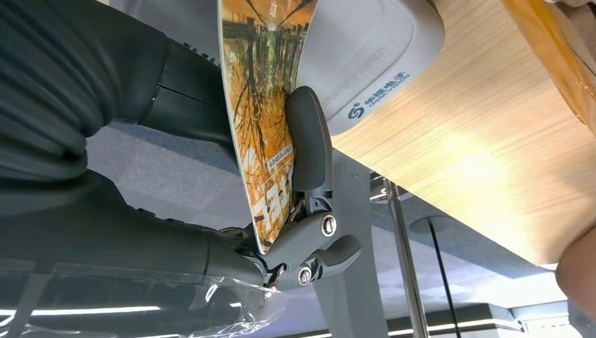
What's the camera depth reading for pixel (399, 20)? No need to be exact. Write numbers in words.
One hundred nine millimetres.
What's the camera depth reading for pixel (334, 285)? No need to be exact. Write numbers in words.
One thousand one hundred thirty-two millimetres.
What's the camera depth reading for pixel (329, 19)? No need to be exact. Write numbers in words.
One hundred six millimetres.
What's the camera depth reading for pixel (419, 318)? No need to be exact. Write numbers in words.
One thousand three hundred millimetres.
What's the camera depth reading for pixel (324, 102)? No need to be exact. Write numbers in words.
One hundred thirty-seven millimetres.
